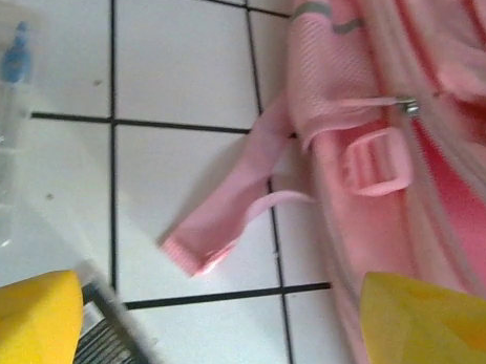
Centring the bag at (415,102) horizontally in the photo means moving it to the left.
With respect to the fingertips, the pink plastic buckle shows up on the right side of the frame.
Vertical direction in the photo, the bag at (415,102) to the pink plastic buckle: down.
